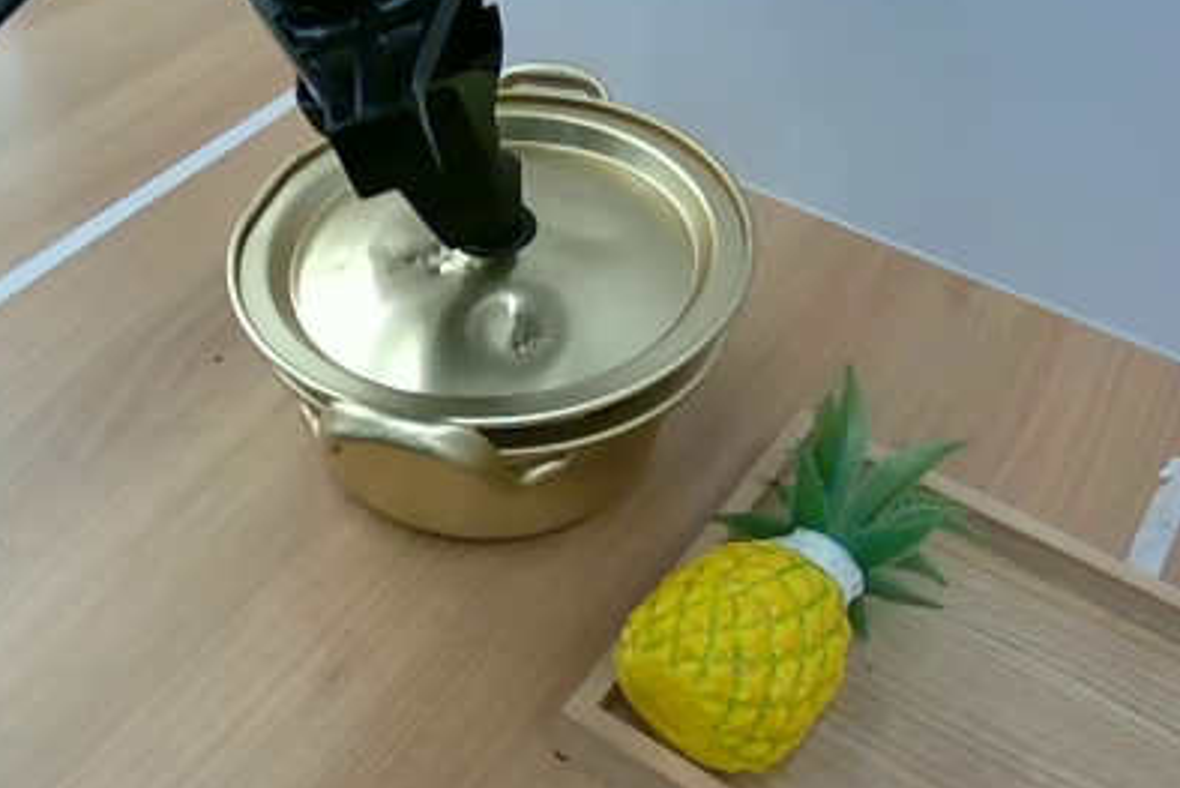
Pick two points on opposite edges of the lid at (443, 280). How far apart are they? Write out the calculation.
Actual size ≈ 17.1 cm
Opposite edges: (254, 338), (739, 192)
Apparent size = √((739 - 254)² + (338 - 192)²) = 506 px
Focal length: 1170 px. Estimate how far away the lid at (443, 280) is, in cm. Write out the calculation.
Distance = focal length · actual size / apparent size = 1170 · 17.1 / 506 = 39.5 cm
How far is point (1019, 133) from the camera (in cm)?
46.4
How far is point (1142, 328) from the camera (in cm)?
48.5
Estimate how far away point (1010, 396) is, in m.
0.47
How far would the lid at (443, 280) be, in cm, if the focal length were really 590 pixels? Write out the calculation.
Distance = focal length · actual size / apparent size = 590 · 17.1 / 506 = 19.9 cm
